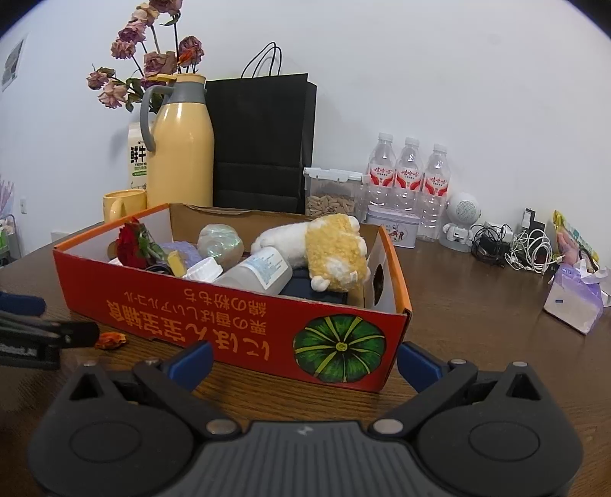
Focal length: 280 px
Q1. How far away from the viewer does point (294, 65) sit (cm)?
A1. 54.0 cm

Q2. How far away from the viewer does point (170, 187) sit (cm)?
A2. 45.7 cm

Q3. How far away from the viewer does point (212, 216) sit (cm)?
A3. 39.5 cm

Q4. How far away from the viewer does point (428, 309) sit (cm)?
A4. 31.6 cm

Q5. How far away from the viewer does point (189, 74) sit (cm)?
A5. 39.6 cm

